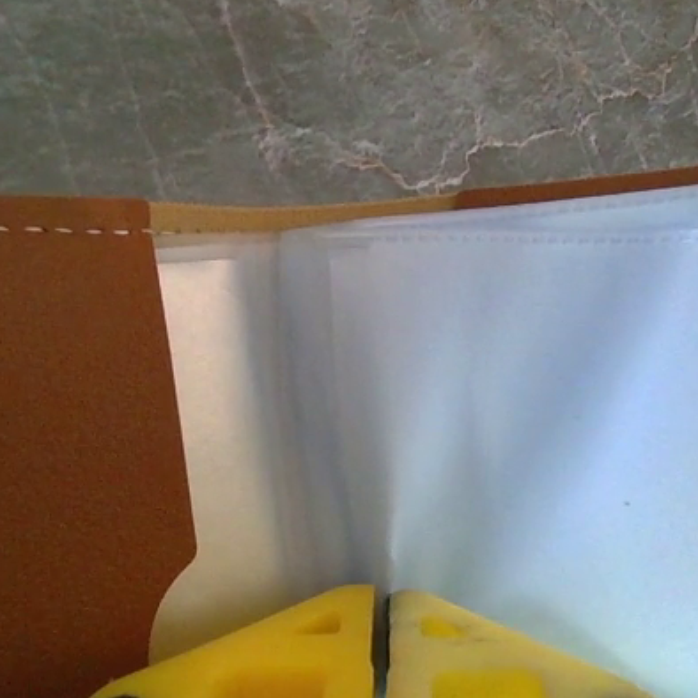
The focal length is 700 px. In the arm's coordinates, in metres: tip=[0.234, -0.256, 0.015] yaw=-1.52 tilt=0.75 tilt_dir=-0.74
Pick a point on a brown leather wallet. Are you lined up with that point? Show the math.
Brown leather wallet: pixel (6, 521)
Spot straight below the gripper: (386, 631)
Gap right in the picture: about -0.045 m
Gap up in the picture: about 0.019 m
Picture right, in the arm's axes = (cos(yaw), sin(yaw)) = (cos(-1.52), sin(-1.52)) = (0.051, -0.999)
Picture up, in the arm's axes = (-sin(yaw), cos(yaw)) = (0.999, 0.051)
Move = gap right * picture right + gap up * picture up = -0.045 * (0.051, -0.999) + 0.019 * (0.999, 0.051) = (0.017, 0.046) m
Target = tip + move = (0.234, -0.256) + (0.017, 0.046) = (0.251, -0.210) m
Distance to move = sqrt(0.017^2 + 0.046^2) = 0.049 m
Lined up (within 0.02 m)? 0.049 >= 0.02, so no
